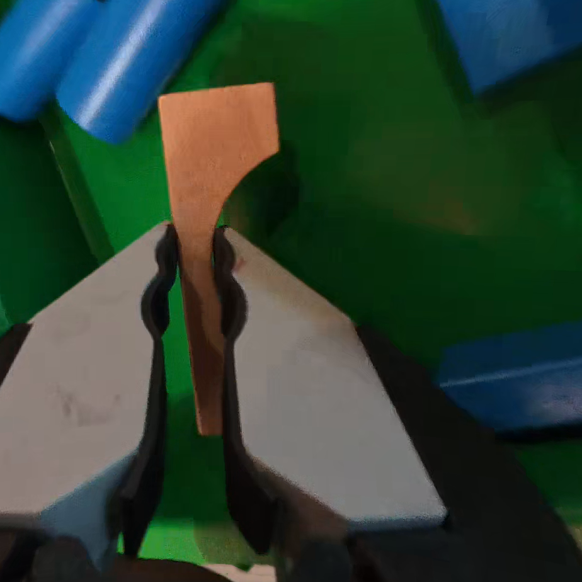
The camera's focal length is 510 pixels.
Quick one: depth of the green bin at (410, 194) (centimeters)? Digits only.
15.2

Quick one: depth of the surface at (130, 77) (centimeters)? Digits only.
14.6

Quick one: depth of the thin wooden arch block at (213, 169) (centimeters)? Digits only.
12.5

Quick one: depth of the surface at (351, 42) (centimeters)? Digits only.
14.8

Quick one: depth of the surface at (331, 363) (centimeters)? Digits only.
9.0

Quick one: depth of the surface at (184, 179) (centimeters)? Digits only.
12.5

